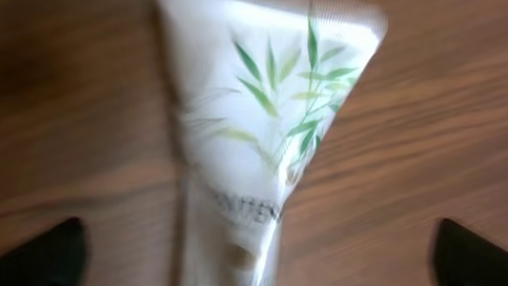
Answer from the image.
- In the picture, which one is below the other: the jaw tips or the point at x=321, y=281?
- the point at x=321, y=281
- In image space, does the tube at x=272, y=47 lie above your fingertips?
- yes
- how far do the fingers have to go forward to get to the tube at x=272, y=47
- around 7.9 centimeters
